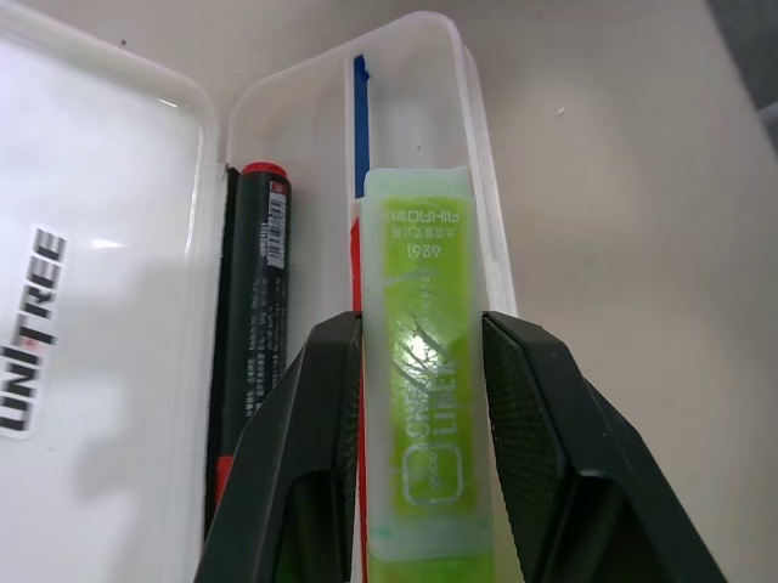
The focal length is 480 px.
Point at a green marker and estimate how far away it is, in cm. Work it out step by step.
Position in the image: (426, 409)
Edges: (366, 377), (482, 374)
Apparent size = sqrt((482 - 366)^2 + (377 - 374)^2) = 116 px
True size: about 2.3 cm
Distance = focal length * true size / apparent size = 480 * 2.3 / 116 = 9.5 cm
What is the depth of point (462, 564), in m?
0.087
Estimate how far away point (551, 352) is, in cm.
7.6
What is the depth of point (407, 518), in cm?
8.7
